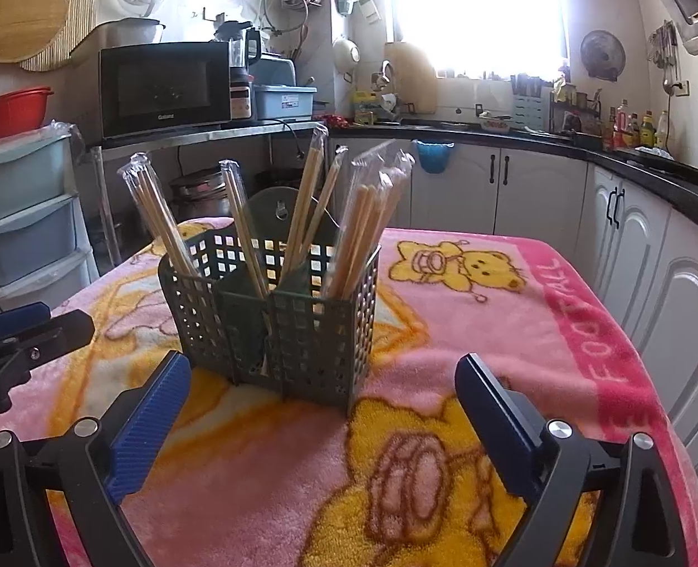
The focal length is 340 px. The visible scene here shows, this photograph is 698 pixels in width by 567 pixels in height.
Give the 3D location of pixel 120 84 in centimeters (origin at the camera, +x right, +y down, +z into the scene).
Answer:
(-58.6, -51.4, 62.8)

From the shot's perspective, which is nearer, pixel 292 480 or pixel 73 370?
pixel 292 480

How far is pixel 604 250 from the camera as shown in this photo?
3.069 ft

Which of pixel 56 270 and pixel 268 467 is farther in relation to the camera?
pixel 56 270

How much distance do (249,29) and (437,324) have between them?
1271mm

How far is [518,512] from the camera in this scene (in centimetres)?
17.2

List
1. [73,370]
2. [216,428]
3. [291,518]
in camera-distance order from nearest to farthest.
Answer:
[291,518] < [216,428] < [73,370]

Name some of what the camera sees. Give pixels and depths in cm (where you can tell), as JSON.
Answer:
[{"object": "microwave", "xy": [164, 84], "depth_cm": 71.5}, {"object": "black counter", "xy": [660, 171]}, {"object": "blanket", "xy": [521, 321], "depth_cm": 37.4}]

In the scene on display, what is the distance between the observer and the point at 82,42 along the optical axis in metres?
0.58

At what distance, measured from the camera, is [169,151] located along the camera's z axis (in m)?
1.21

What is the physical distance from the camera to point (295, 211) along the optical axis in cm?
26.5

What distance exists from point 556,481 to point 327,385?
22.1 cm

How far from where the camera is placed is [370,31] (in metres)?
1.73

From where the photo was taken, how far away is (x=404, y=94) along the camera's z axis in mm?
1812

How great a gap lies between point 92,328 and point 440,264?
1.554 feet

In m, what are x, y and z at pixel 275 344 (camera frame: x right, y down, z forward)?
(-0.056, 0.047, 0.257)

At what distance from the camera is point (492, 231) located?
1.47 metres

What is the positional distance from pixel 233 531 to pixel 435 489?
13.5cm
